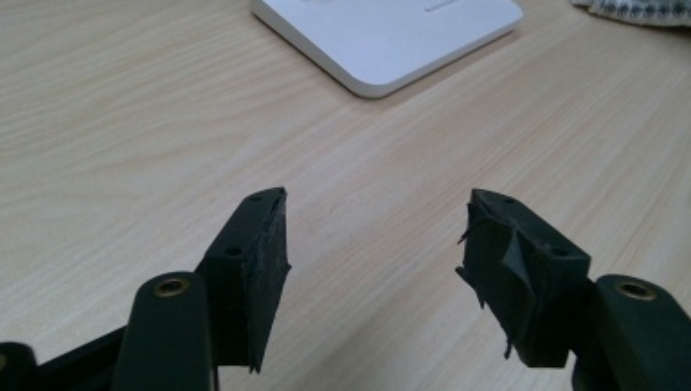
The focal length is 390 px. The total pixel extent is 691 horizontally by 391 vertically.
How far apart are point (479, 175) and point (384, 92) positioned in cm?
6.9

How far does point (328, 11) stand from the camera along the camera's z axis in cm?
24.2

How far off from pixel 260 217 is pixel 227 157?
0.10 metres

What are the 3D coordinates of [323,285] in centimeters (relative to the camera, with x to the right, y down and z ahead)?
(-0.9, 3.4, 14.8)

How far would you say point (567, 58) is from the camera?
0.911 ft

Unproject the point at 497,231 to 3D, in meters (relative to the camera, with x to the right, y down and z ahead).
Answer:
(0.034, 0.008, 0.087)

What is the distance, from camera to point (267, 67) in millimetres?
225

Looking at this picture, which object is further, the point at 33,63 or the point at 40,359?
the point at 33,63

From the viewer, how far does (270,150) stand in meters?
0.19

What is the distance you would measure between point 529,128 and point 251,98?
6.16 inches

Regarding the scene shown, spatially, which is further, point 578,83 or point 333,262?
point 578,83

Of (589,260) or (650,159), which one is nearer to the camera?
(589,260)

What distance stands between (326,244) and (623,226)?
0.14 meters

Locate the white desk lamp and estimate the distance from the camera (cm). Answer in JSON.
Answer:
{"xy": [387, 29], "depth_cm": 24.1}

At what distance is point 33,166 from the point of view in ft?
0.54

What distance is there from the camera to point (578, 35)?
11.87 inches

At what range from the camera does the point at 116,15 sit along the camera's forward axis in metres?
0.24

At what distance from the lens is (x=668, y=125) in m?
0.24
